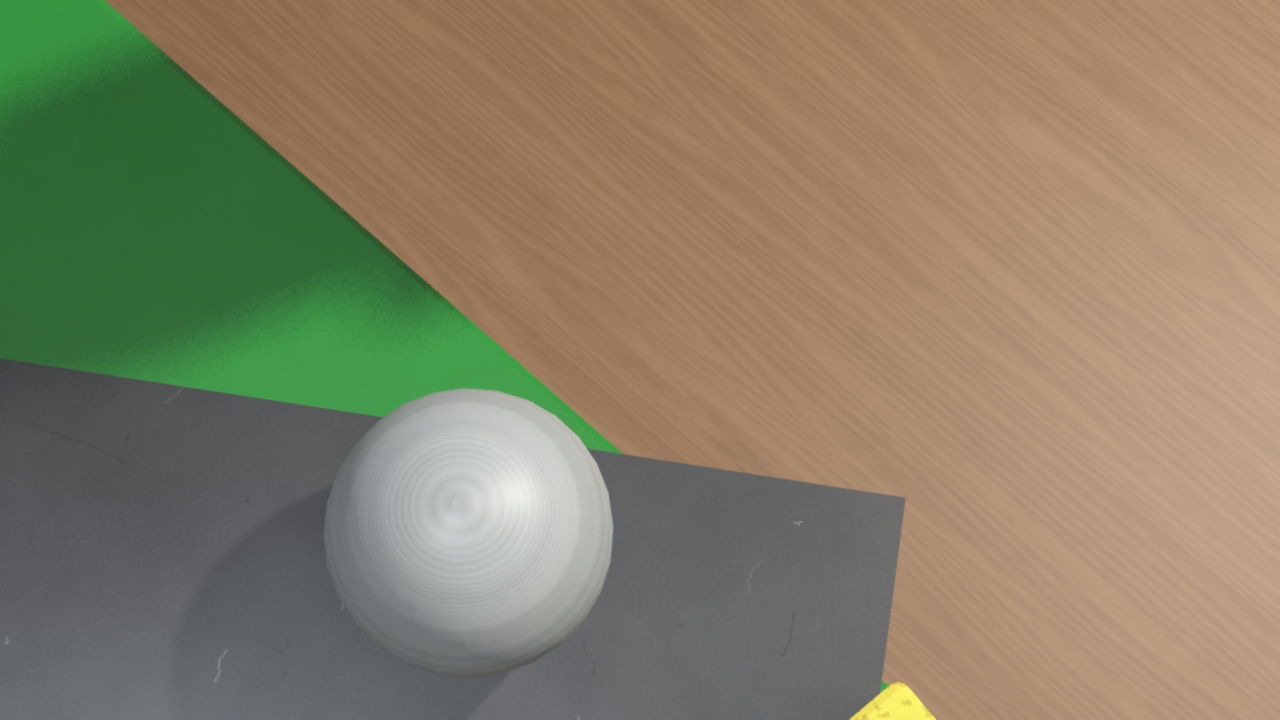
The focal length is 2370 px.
[INFO] farther from lens, the spot at pixel (576,400) or the ball near (468,532): the spot at pixel (576,400)
[INFO] distance the ball near (468,532) to the spot at pixel (454,221): 78 cm
[INFO] depth to the spot at pixel (946,114): 130 cm
[INFO] deeper object, the spot at pixel (382,533) vs the spot at pixel (454,221): the spot at pixel (454,221)
